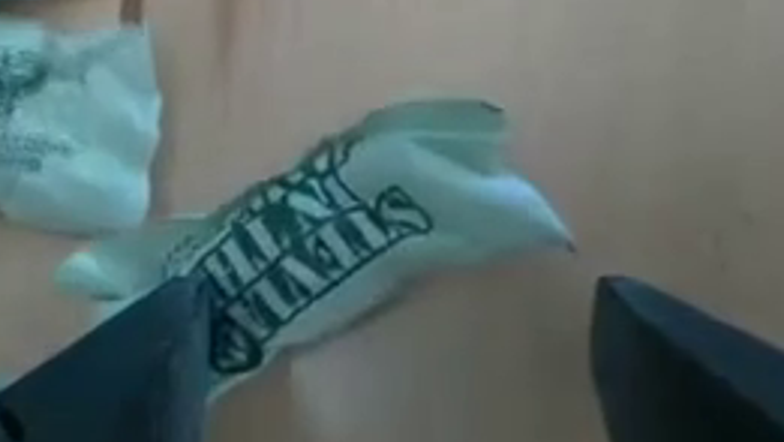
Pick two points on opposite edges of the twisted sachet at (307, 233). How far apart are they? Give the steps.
Real span ≈ 1.9 cm
Edges: (281, 172), (348, 326)
Apparent span = √((348 - 281)² + (326 - 172)²) = 168 px
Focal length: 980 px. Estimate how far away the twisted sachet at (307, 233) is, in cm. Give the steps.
Depth = focal length × real span / apparent span = 980 × 1.9 / 168 = 11.1 cm
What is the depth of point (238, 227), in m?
0.110
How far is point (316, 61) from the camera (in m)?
0.124
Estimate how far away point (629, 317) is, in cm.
9.4
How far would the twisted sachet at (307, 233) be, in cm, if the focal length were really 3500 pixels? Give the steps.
Depth = focal length × real span / apparent span = 3500 × 1.9 / 168 = 39.6 cm
